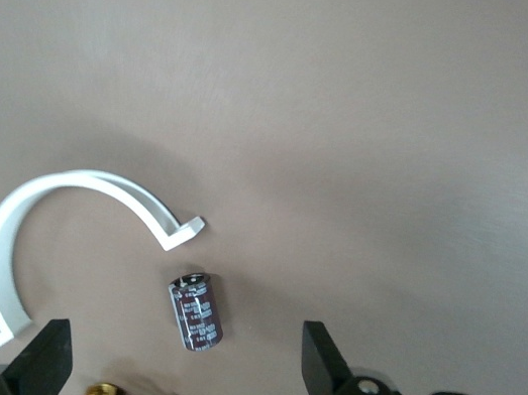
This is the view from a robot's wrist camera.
Of the dark brown cylindrical capacitor and the curved white clamp, the manipulator's fingertips sit nearer to the dark brown cylindrical capacitor.
